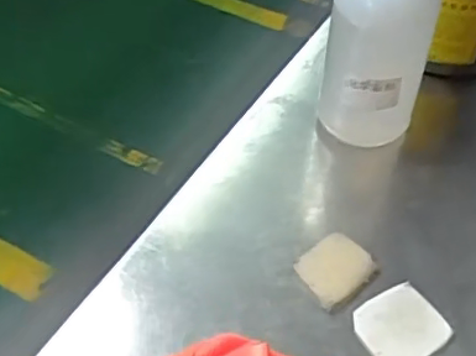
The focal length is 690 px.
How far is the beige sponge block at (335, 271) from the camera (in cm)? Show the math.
Endpoints: (308, 290), (362, 247)
Real size ≈ 4.5 cm
Size in pixels = √((362 − 308)² + (290 − 247)²) = 69 px
Depth = focal length × real size ÷ size in pixels = 690 × 4.5 ÷ 69 = 45.0 cm
